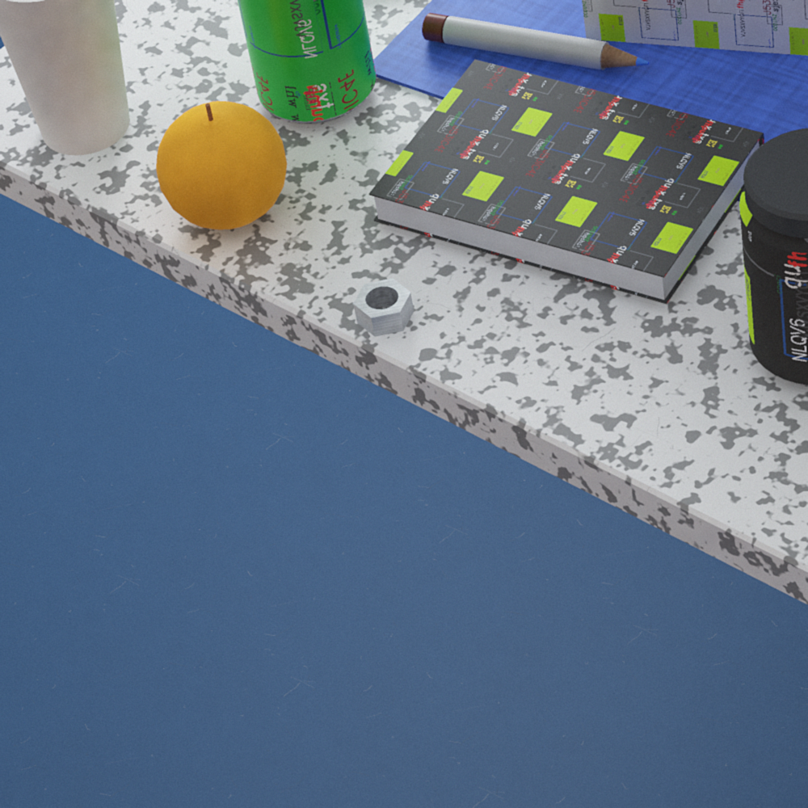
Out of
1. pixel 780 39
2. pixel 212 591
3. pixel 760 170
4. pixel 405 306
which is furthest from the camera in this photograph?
pixel 212 591

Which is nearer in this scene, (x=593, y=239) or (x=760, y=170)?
(x=760, y=170)

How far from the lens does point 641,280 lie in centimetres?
154.7

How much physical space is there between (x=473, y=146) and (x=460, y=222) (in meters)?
0.055

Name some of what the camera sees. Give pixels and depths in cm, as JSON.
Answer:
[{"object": "marker", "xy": [525, 42], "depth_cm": 168.7}]

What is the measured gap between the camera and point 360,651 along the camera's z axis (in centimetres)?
228.9

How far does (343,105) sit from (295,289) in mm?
132

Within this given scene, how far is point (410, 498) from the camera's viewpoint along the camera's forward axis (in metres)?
2.391

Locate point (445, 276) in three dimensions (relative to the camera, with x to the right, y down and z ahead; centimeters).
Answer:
(2.1, -6.5, 158.7)

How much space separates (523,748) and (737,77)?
693 mm

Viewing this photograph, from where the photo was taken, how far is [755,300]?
4.842 ft

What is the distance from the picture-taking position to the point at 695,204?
61.72 inches

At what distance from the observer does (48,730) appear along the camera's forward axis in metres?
2.276

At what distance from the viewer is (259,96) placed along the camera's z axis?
169.0cm

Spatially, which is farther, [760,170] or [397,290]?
[397,290]

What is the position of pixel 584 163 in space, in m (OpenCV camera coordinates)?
(0.093, -0.124, 1.601)

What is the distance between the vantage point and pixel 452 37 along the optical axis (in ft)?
5.592

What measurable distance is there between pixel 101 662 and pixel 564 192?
846 millimetres
